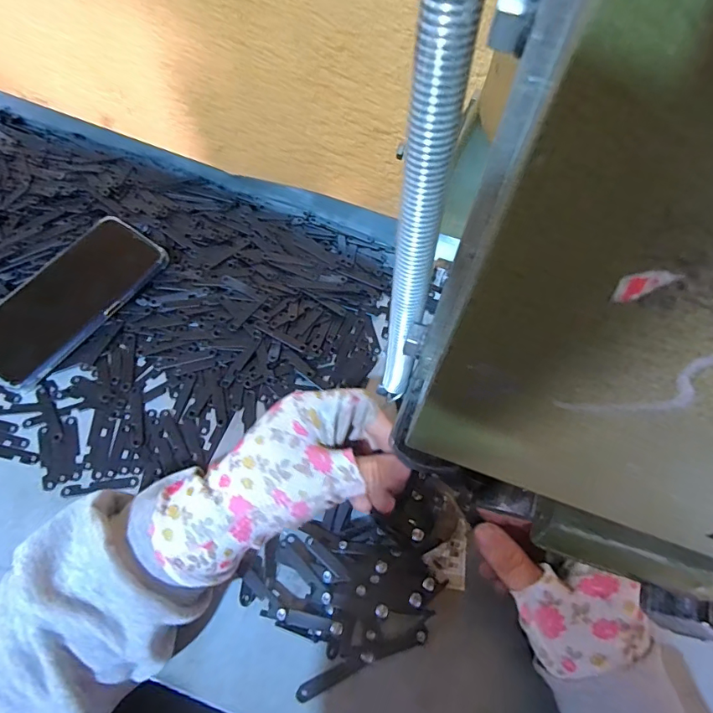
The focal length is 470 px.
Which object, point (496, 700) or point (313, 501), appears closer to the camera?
point (313, 501)

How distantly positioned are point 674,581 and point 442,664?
21.7 cm

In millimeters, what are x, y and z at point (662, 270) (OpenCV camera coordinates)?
(40, -11, 60)

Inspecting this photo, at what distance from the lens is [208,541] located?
0.256 metres

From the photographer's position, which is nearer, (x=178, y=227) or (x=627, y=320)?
(x=627, y=320)

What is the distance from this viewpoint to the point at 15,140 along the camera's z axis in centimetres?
49.7

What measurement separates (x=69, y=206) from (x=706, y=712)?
2.129 feet

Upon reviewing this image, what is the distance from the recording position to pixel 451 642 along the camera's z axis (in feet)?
1.052

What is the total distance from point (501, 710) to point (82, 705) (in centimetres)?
24.4

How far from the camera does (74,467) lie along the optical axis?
14.10 inches

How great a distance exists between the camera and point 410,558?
0.321 m

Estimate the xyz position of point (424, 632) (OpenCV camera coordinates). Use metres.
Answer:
(0.045, 0.182, 0.312)

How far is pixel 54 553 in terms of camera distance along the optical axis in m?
0.261

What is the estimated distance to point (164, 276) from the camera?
43.5 cm

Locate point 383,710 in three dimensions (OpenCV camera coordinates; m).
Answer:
(0.017, 0.224, 0.301)

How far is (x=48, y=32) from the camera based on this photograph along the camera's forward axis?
4.477 ft

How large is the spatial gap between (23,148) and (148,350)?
0.278 m

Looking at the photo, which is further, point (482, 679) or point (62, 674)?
point (482, 679)

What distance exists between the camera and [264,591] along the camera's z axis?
1.043 feet

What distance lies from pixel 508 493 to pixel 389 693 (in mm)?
176

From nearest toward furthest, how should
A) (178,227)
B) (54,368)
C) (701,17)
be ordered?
(701,17), (54,368), (178,227)

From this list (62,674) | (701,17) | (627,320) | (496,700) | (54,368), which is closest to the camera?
(701,17)

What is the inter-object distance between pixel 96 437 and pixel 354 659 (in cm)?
24.7
